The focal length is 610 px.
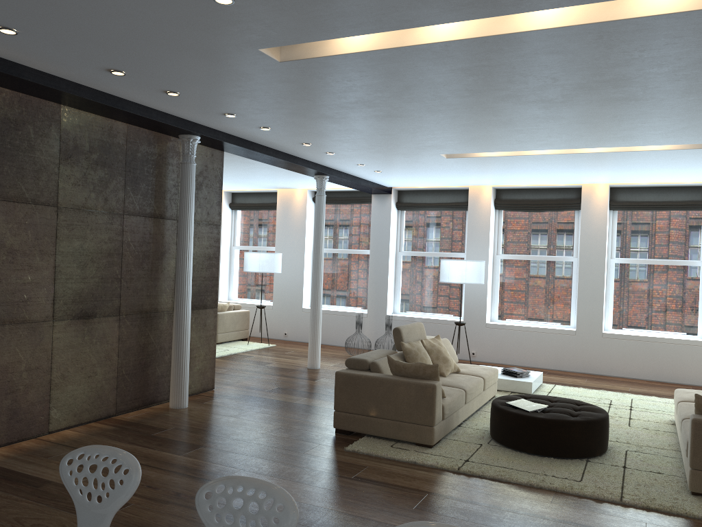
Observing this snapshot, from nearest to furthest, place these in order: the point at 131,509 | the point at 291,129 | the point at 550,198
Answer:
the point at 131,509 < the point at 291,129 < the point at 550,198

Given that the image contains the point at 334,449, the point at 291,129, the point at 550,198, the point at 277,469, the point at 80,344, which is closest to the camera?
the point at 277,469

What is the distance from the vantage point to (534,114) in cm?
537

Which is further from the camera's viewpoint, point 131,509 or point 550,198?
point 550,198

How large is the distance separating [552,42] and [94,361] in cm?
478

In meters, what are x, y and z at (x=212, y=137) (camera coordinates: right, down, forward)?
(-1.49, -1.35, 6.53)

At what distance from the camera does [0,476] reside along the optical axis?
4333 millimetres

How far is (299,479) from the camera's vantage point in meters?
4.51

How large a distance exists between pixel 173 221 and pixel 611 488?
194 inches

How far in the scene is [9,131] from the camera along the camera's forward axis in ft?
16.2

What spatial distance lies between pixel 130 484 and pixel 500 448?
387cm

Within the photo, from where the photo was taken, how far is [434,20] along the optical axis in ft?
11.2

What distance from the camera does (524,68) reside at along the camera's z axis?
4147mm

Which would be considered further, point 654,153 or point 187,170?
point 654,153

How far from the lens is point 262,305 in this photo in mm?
11399

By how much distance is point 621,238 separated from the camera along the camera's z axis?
981cm

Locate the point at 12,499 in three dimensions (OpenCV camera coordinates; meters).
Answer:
(-2.19, 1.53, 3.94)

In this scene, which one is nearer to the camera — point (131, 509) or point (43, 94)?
point (131, 509)

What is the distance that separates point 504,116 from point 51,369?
182 inches

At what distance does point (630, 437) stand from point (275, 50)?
489cm

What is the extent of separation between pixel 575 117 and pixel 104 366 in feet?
16.3

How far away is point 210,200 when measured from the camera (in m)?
7.20

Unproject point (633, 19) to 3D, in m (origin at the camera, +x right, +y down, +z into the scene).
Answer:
(1.52, -1.31, 3.27)
